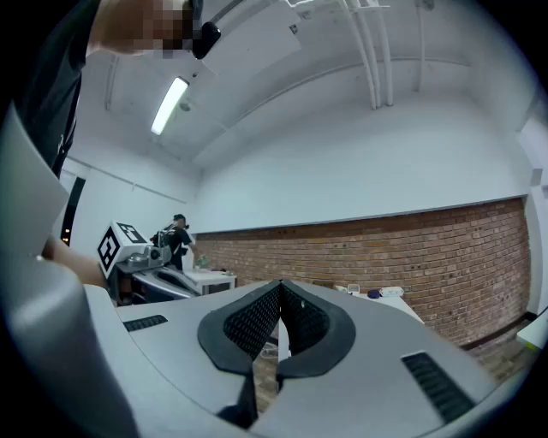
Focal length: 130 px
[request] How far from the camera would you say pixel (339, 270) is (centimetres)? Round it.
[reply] ~106 cm
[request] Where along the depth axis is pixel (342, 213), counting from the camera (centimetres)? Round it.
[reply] ~106 cm
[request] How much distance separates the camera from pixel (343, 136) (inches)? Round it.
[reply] ~48 in
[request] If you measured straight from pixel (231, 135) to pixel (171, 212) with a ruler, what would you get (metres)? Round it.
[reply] ~2.16 m
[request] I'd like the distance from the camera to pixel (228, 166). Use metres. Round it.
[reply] ~2.42 m
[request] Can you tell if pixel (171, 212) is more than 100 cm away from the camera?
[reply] yes
